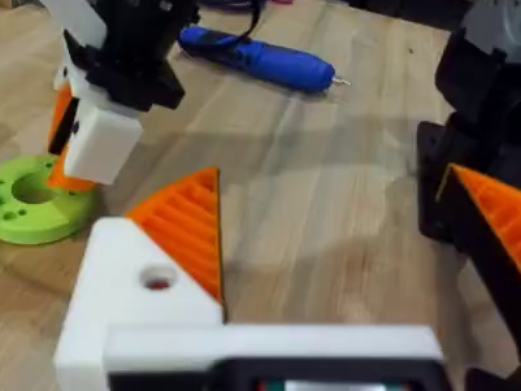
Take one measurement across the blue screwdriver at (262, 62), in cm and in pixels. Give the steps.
Physical size ≈ 4.1 cm
Edge pixels: (259, 77), (267, 45)
Apparent size = sqrt((267 - 259)^2 + (77 - 45)^2) = 33 px
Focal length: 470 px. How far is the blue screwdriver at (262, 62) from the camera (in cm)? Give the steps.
Depth = focal length * physical size / apparent size = 470 * 4.1 / 33 = 58.4 cm
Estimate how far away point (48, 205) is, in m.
0.357
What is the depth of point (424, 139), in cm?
53.1
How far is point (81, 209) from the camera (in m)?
0.362
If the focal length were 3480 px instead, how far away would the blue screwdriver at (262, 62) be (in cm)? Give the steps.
Depth = focal length * physical size / apparent size = 3480 * 4.1 / 33 = 432.4 cm
